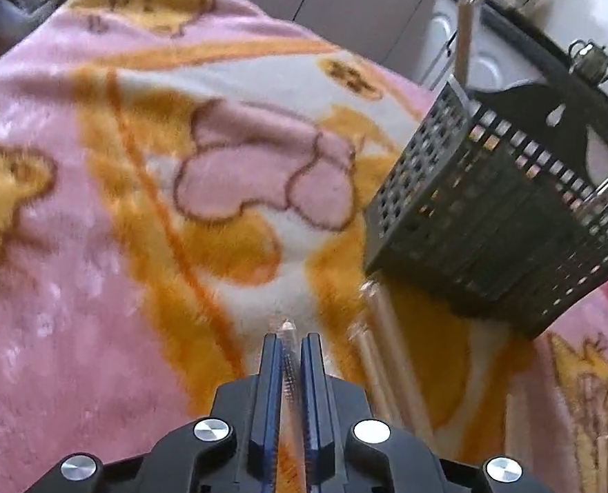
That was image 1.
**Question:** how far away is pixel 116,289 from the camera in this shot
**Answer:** Maybe 188 millimeters.

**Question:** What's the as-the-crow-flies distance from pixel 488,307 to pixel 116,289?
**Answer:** Looks like 256 millimeters.

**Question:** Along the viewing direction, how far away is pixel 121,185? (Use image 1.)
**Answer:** Somewhere near 230 millimeters.

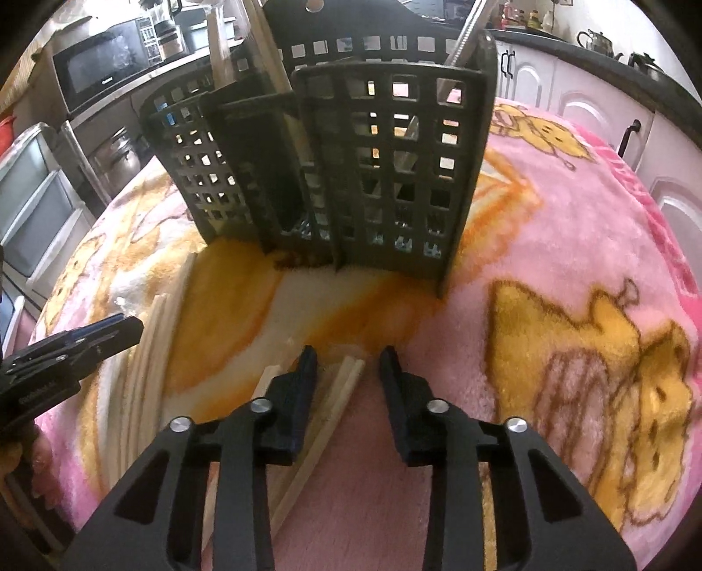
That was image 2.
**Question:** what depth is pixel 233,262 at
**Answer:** 164 millimeters, roughly.

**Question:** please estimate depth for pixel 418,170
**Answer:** It's roughly 89 millimeters from the lens.

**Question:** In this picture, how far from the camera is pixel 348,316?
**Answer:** Close to 133 millimeters.

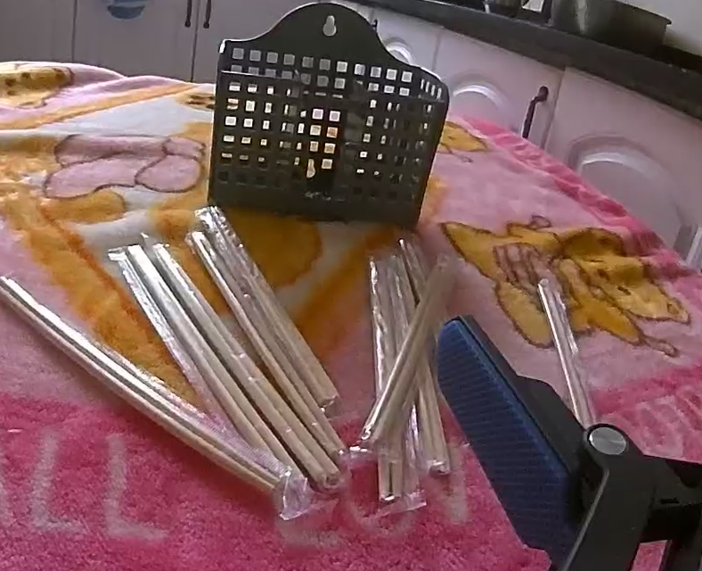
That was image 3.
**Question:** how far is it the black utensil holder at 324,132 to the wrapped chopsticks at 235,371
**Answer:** Best guess: 211 millimeters.

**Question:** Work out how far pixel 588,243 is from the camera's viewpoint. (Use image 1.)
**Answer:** It's about 247 millimeters away.

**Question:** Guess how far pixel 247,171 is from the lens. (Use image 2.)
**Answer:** I'd say 118 millimeters.

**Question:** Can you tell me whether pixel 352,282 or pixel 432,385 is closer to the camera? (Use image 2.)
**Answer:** Pretty sure it's pixel 432,385.

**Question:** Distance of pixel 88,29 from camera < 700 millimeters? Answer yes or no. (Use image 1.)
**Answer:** yes

